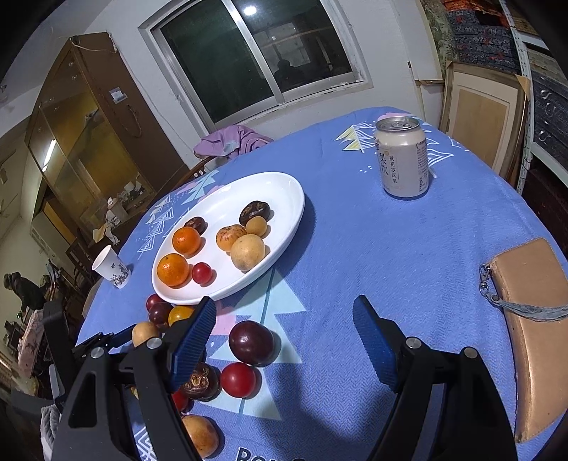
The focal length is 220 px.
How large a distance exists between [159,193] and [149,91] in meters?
0.77

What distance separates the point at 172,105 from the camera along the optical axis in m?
1.12

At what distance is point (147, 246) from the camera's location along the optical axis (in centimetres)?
47.0

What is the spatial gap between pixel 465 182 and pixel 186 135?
1.57 m

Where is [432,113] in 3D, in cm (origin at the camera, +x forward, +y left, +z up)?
(99.7, -95.5, 83.4)

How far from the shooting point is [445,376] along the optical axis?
5.4 cm

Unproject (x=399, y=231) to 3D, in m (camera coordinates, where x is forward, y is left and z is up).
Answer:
(0.212, -0.122, 0.012)

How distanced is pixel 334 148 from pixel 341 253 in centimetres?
26.5

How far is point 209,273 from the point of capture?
0.841 ft

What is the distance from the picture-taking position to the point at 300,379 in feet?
0.49

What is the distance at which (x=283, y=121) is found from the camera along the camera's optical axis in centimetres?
122.8

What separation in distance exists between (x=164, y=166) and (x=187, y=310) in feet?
4.45

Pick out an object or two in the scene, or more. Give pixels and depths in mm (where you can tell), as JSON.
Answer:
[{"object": "dark plum", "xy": [251, 342], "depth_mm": 160}, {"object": "tan pouch", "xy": [533, 319]}, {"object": "drink can", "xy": [403, 157], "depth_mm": 199}, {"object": "plate", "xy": [284, 198], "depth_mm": 316}, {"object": "red tomato", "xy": [238, 379], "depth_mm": 145}]

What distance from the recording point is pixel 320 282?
21.3 centimetres

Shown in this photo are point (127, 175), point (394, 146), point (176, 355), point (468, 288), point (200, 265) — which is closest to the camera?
point (176, 355)

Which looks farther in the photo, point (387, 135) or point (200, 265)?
point (200, 265)

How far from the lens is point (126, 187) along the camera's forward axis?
1.37 m

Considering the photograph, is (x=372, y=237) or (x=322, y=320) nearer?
(x=322, y=320)
